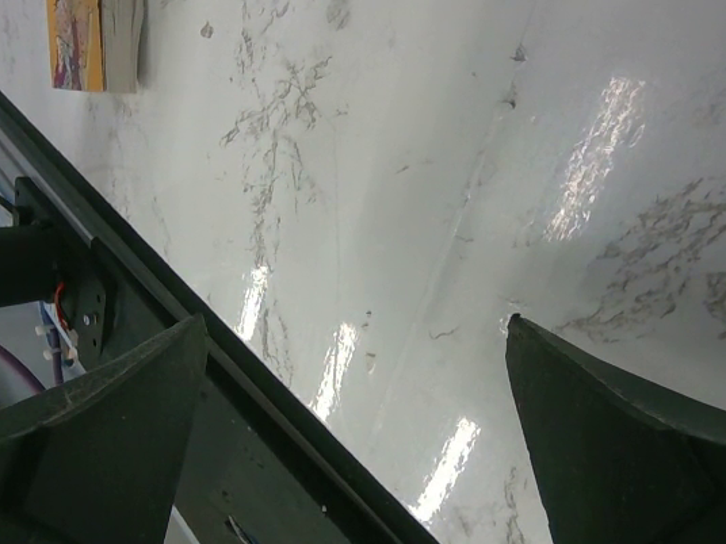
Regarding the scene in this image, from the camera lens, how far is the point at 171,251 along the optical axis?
320mm

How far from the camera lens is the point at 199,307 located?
31.1cm

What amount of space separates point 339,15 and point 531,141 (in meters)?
0.095

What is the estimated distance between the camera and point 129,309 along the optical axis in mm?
367

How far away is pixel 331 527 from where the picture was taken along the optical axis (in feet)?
0.823

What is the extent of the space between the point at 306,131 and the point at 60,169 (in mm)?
308

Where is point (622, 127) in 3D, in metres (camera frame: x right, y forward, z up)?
(0.069, 0.140, 0.039)

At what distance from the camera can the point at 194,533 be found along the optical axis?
34.2 cm

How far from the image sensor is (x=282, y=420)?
0.900 feet

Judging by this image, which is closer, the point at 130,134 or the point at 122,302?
the point at 130,134

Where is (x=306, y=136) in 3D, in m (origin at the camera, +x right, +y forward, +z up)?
(-0.024, 0.224, 0.058)

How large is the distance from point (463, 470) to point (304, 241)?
0.374ft

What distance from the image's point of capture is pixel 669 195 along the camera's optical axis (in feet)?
0.443

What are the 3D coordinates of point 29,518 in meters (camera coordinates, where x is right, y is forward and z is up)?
(-0.045, 0.071, -0.033)

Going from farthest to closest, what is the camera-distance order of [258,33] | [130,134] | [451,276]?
[130,134] → [258,33] → [451,276]

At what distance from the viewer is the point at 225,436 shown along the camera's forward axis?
305mm

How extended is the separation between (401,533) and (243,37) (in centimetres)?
23.3

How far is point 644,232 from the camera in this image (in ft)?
0.462

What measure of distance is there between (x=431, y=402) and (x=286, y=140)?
0.127 m

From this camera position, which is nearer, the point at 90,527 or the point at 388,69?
the point at 90,527

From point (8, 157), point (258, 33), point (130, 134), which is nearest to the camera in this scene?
point (258, 33)

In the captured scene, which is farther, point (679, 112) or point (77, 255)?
point (77, 255)

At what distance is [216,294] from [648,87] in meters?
0.229
